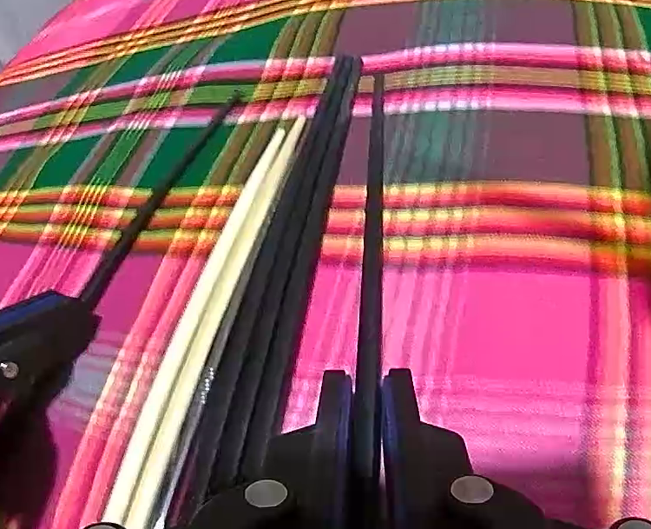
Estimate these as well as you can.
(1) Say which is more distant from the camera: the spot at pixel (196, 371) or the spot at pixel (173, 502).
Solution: That's the spot at pixel (196, 371).
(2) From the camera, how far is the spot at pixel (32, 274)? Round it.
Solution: About 0.20 meters.
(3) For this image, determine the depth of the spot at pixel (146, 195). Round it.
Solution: Maybe 0.20 meters.
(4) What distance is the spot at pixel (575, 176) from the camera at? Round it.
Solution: 0.15 meters or so.
